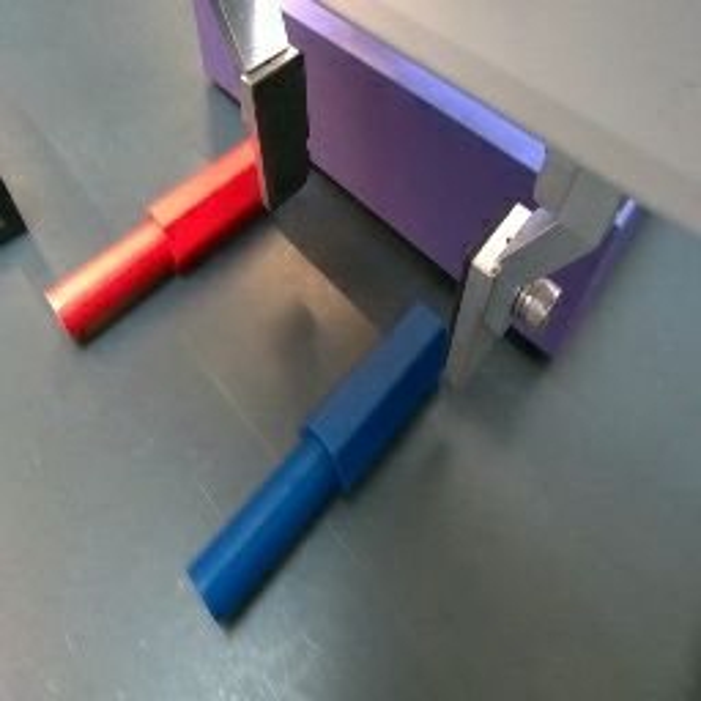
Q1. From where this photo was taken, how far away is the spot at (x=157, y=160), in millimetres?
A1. Around 223 millimetres.

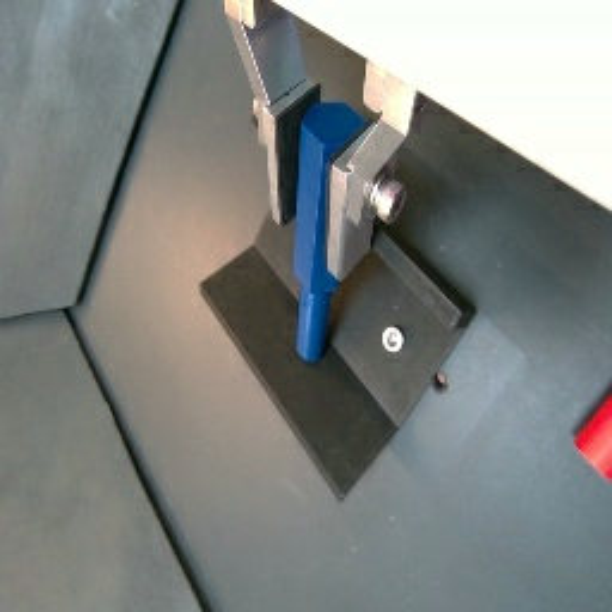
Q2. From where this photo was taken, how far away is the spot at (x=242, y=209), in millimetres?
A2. Around 251 millimetres.

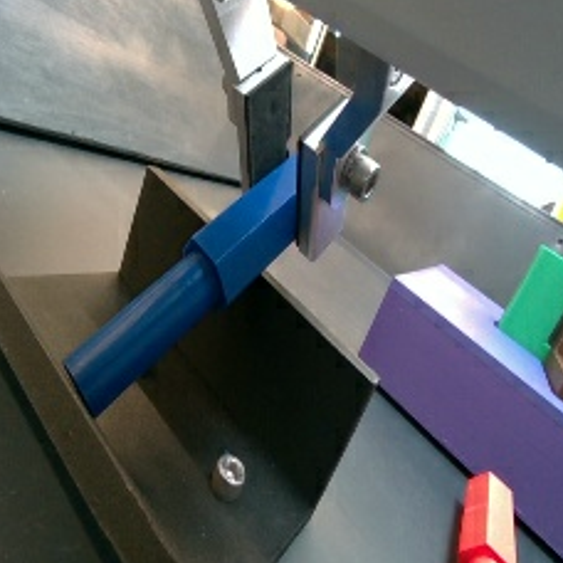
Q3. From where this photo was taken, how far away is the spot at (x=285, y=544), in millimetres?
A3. Around 117 millimetres.

